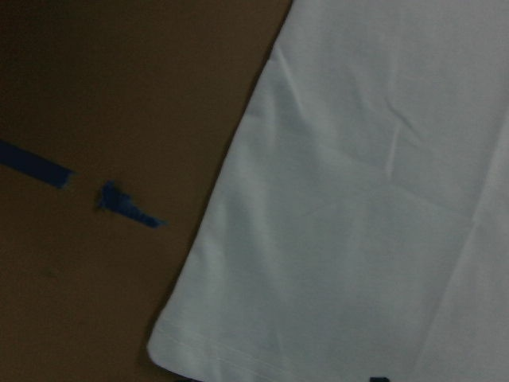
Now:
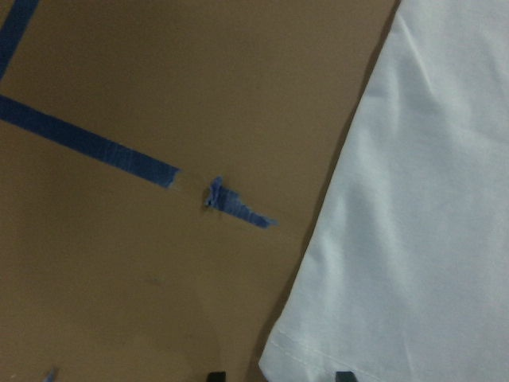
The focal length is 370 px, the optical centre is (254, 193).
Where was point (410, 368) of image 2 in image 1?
[278, 350]
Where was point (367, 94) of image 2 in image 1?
[247, 113]
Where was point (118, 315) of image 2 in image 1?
[13, 307]
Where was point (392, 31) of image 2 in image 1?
[270, 59]
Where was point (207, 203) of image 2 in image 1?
[100, 203]
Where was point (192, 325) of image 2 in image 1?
[83, 315]
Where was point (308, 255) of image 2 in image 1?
[192, 253]
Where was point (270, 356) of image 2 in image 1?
[155, 341]
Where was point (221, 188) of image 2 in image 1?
[113, 190]
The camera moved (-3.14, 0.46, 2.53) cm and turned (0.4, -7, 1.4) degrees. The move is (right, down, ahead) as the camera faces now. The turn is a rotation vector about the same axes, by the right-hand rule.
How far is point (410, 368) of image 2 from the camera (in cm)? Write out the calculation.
Match in image 1: (278, 350)
Lens distortion: small
With the camera's turn undone = (278, 350) rotated by (-0.4, 7, -1.4) degrees = (328, 354)
Disparity in x = 328 − 410 = -82 px
Pixels from centre = 328 − 254 = 74 px
Depth = (focal length × move right − pixels from centre × move ahead) / disparity = (370 × (-3.14) − 74 × 2.53) / (-82) = (-1161.8 − 187.22) / (-82) = -1349.02 / (-82) = 16.5 cm
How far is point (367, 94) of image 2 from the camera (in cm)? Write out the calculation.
Match in image 1: (247, 113)
Lens distortion: small
With the camera's turn undone = (247, 113) rotated by (-0.4, 7, -1.4) degrees = (290, 115)
Disparity in x = 290 − 367 = -77 px
Pixels from centre = 290 − 254 = 36 px
Depth = (focal length × move right − pixels from centre × move ahead) / disparity = (370 × (-3.14) − 36 × 2.53) / (-77) = (-1161.8 − 91.08) / (-77) = -1252.88 / (-77) = 16.3 cm
